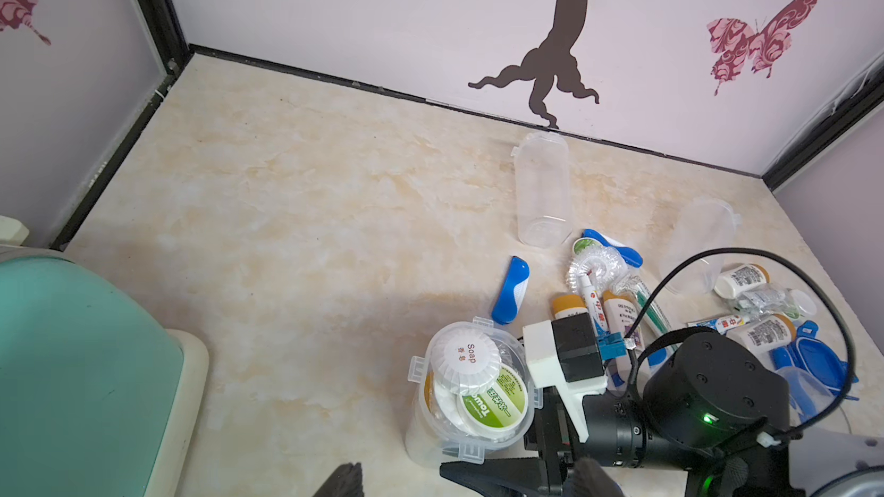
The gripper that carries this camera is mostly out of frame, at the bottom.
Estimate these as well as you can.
How far ahead of your fingertips is the toaster at (59, 418), counting only the way the gripper faces? [cm] Answer in a sentence.
=> The gripper's remaining advance to be level with the toaster at (59, 418) is 6.5 centimetres.
Would you say the toaster at (59, 418) is left or right of the gripper? Answer in a sentence.
=> Relative to the end effector, the toaster at (59, 418) falls on the left.
